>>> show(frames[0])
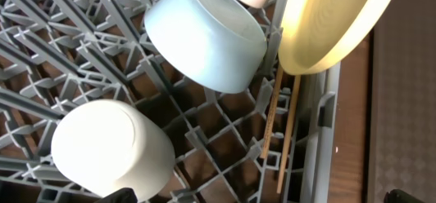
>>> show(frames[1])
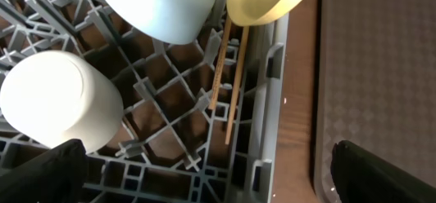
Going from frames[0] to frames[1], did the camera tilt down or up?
down
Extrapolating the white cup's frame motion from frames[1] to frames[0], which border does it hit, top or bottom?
bottom
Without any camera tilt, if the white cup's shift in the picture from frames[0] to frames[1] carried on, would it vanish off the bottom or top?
top
